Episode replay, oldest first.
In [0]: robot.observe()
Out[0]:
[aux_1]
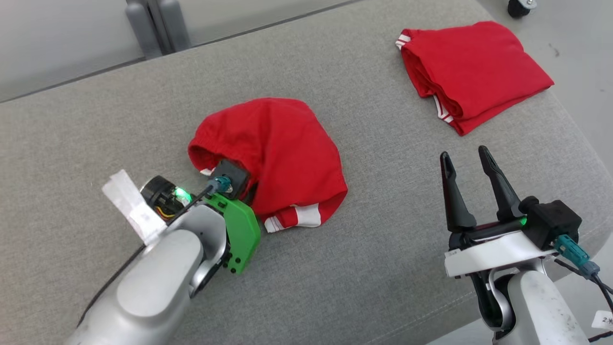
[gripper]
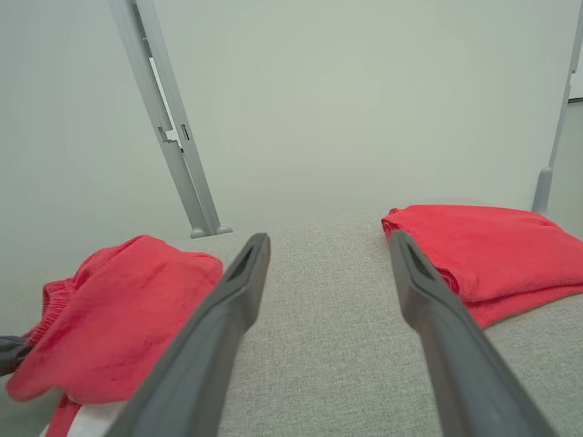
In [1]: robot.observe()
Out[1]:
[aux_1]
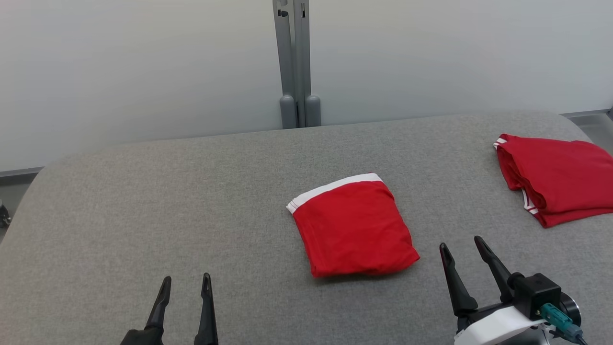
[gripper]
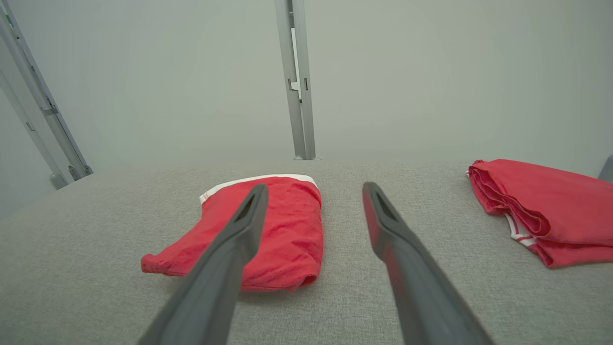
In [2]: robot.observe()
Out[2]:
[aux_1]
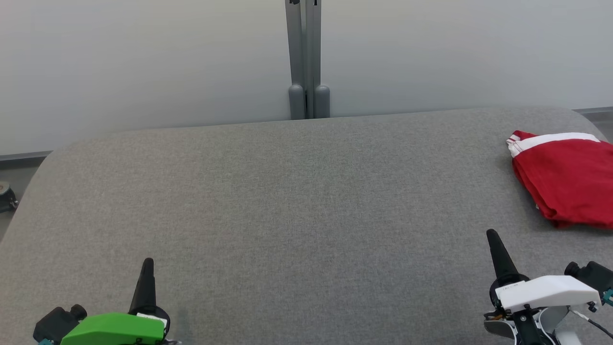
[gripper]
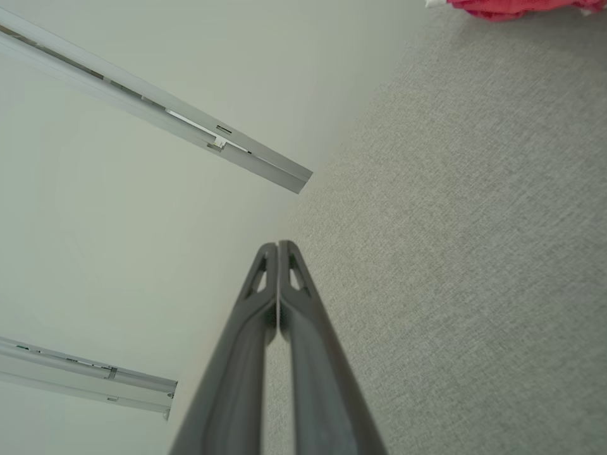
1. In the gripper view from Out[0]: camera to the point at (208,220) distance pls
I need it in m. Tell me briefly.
0.806 metres, roughly.
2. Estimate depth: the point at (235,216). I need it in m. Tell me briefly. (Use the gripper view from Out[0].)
Around 0.806 metres.
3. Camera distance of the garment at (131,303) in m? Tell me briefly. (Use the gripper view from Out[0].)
About 0.234 metres from the camera.
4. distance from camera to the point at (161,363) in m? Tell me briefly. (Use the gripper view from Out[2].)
The camera is 1.181 metres from the point at (161,363).
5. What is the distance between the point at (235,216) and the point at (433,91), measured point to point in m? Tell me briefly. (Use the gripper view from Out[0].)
~0.584 metres
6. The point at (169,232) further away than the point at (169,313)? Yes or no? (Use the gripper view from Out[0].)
Yes.
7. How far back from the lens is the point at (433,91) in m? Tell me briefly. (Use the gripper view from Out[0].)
It's about 0.687 metres away.
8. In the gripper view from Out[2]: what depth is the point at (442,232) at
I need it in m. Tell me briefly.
That's 0.211 metres.
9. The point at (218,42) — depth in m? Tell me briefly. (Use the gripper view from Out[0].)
Roughly 0.627 metres from the viewpoint.
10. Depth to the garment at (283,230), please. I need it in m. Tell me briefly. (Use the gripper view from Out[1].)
I'd say 0.249 metres.
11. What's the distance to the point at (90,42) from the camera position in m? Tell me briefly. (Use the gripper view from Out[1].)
It's 0.792 metres away.
